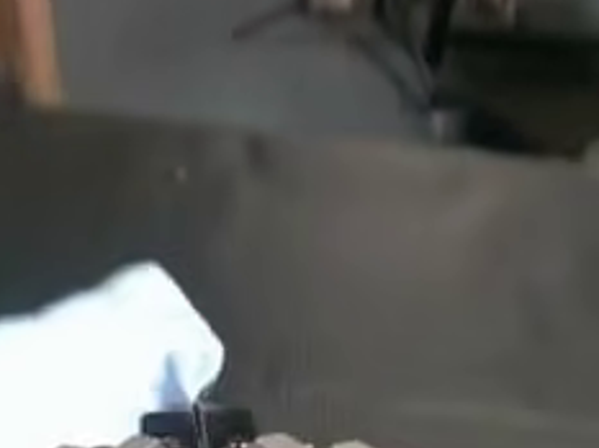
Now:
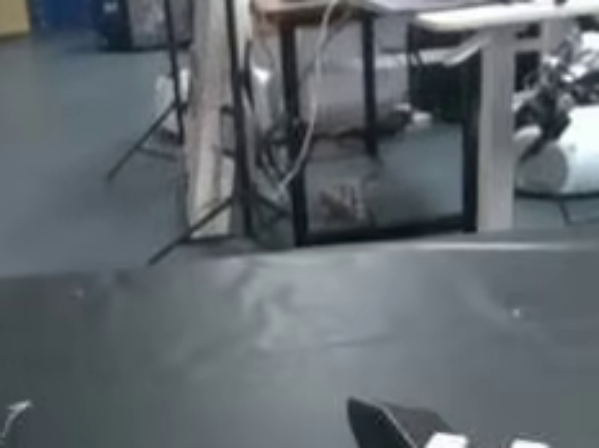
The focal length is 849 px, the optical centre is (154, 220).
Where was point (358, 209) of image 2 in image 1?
[508, 6]
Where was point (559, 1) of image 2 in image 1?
out of view
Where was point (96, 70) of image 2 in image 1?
out of view
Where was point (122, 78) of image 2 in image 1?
out of view
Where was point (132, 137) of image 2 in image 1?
out of view
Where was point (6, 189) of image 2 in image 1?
out of view
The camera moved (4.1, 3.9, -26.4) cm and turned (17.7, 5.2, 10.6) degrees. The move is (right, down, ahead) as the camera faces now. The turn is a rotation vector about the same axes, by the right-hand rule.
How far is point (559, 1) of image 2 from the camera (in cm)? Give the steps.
Match in image 1: out of view, so can't triangulate
Depth by eye ≈ 145.6 cm
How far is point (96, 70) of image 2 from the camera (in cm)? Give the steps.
Match in image 1: out of view, so can't triangulate
Depth by eye ≈ 555.8 cm
